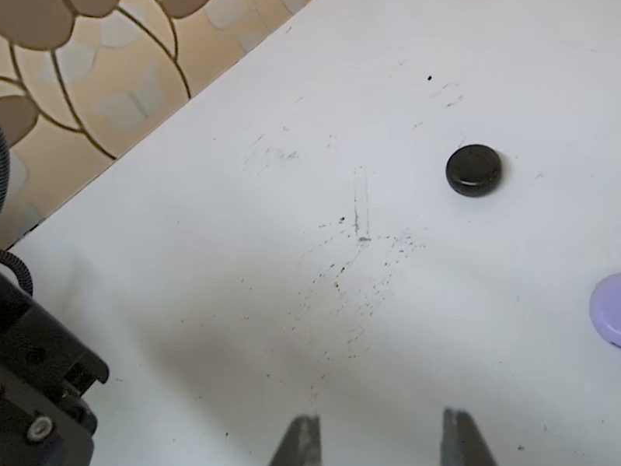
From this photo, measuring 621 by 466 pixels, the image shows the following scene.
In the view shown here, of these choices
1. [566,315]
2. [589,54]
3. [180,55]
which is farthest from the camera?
[180,55]

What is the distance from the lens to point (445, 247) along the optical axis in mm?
424

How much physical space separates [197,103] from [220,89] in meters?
0.033

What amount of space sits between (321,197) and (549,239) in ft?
0.691

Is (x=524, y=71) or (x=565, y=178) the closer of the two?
(x=565, y=178)

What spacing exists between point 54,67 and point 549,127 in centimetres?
55.7

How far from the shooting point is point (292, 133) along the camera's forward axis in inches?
22.49

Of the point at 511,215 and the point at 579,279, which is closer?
the point at 579,279

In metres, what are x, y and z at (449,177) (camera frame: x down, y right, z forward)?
(-0.046, 0.123, 0.444)

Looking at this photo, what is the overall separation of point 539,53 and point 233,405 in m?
0.428

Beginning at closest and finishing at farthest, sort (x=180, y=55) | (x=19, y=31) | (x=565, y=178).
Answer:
1. (x=565, y=178)
2. (x=19, y=31)
3. (x=180, y=55)

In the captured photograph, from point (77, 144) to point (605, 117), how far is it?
0.612 m

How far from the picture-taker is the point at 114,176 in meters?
0.638

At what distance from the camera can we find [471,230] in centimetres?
42.3

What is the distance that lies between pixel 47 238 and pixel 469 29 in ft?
1.702

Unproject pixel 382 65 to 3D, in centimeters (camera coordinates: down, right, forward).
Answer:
(-18.6, 8.7, 58.9)

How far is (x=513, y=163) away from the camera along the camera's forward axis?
0.445m

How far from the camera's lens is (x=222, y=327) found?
0.461 m

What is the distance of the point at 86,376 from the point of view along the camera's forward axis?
0.223 m

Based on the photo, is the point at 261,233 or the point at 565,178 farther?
the point at 261,233

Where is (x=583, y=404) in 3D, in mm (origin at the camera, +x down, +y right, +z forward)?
(98, 171, 325)

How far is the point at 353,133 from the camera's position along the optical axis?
53.8 centimetres

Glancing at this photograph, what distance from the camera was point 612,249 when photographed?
0.371 meters
